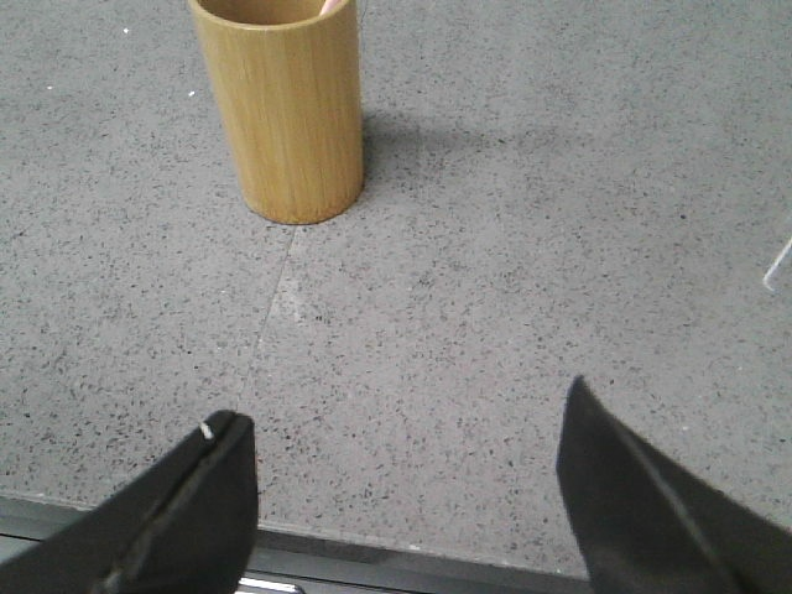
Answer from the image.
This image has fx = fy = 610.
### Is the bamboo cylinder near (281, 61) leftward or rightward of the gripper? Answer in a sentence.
Compared with the jaws, the bamboo cylinder near (281, 61) is off to the left.

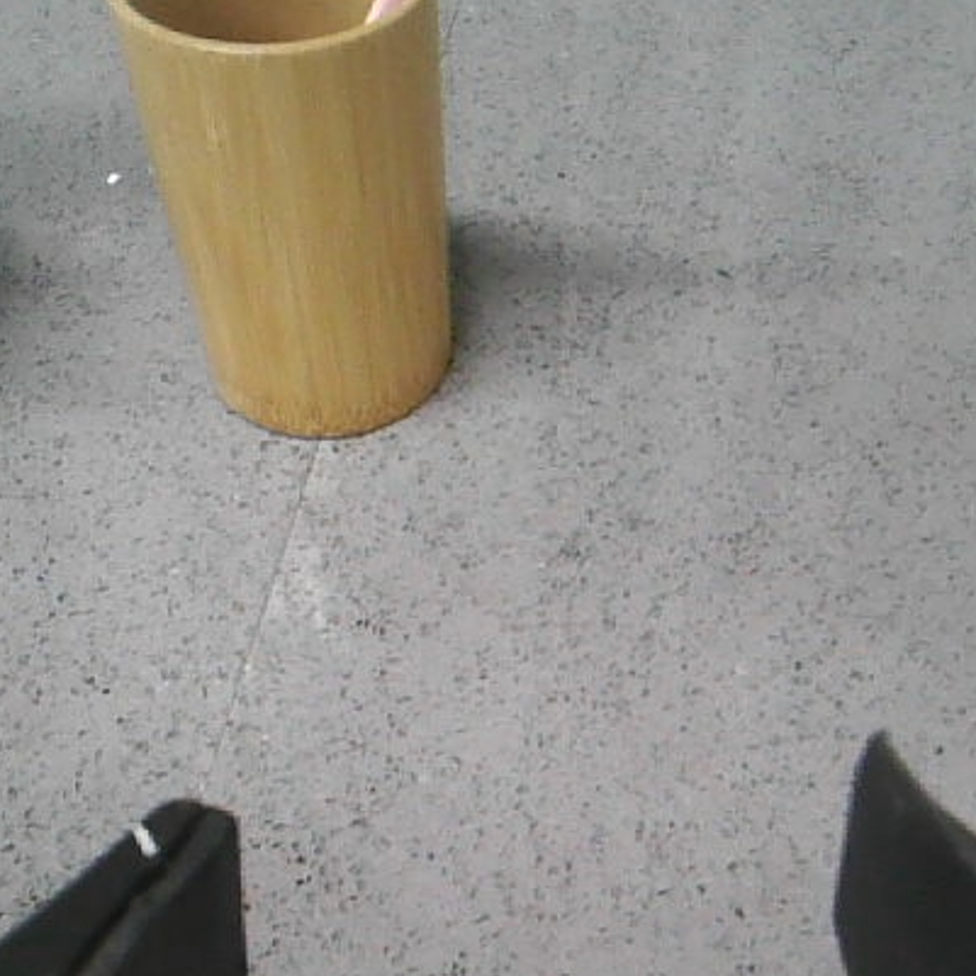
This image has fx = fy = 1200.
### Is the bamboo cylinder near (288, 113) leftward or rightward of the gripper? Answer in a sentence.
Compared with the jaws, the bamboo cylinder near (288, 113) is off to the left.

